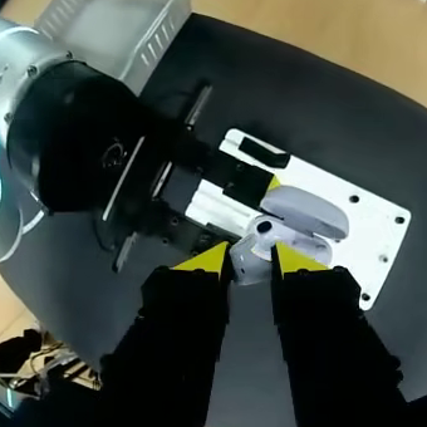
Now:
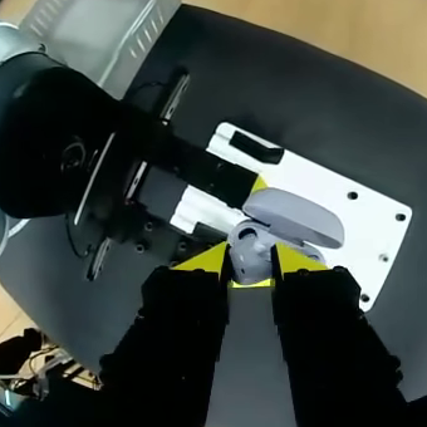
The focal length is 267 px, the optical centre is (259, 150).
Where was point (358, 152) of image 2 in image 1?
[360, 158]
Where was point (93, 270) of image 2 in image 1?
[117, 263]
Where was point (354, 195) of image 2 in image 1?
[356, 198]
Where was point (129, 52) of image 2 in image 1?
[142, 59]
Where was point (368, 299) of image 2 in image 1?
[368, 298]
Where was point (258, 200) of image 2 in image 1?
[275, 196]
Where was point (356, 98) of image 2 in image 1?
[358, 106]
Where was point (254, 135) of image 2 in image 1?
[262, 141]
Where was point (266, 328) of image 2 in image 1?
[271, 326]
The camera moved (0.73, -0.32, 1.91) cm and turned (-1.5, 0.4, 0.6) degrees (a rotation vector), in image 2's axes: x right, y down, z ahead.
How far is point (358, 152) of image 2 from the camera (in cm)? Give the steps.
Match in image 1: (360, 158)
Lens distortion: too large to triangulate
Depth by eye: about 35.3 cm
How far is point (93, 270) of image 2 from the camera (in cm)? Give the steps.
Match in image 1: (117, 263)
Lens distortion: too large to triangulate
Depth by eye: about 12.0 cm
